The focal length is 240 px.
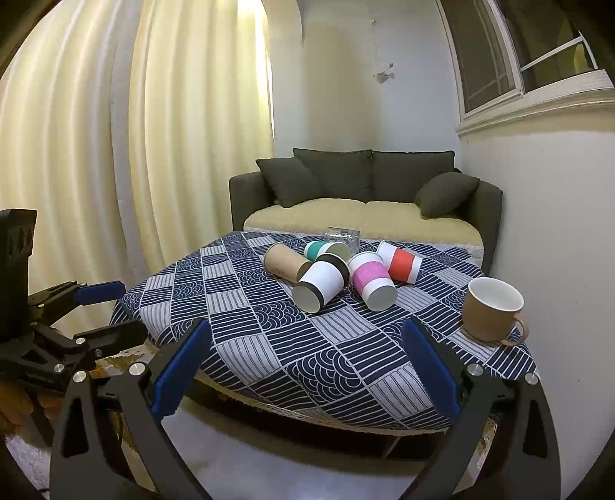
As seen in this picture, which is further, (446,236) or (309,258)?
(446,236)

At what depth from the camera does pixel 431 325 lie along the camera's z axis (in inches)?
12.53

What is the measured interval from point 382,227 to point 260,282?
654 millimetres

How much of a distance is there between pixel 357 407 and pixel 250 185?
1.155 m

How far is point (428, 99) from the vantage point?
1176mm

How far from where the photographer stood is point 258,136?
1650 mm

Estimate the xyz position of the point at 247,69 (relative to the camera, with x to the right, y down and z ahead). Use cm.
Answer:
(-43.3, -139.4, 133.0)

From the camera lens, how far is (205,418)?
541 millimetres

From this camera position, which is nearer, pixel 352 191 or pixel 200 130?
pixel 200 130

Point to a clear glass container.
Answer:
(342,235)

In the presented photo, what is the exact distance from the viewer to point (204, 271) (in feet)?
1.765

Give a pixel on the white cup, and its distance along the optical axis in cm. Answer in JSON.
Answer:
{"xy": [322, 285], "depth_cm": 36.4}

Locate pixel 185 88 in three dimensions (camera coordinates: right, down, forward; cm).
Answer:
(-63.3, -88.6, 89.8)

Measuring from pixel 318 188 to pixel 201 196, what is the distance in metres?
0.695

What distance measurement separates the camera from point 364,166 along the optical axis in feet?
4.563

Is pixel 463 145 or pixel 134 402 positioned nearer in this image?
pixel 134 402

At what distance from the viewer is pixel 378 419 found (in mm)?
242

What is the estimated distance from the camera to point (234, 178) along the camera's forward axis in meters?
1.132

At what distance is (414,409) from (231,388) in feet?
0.878
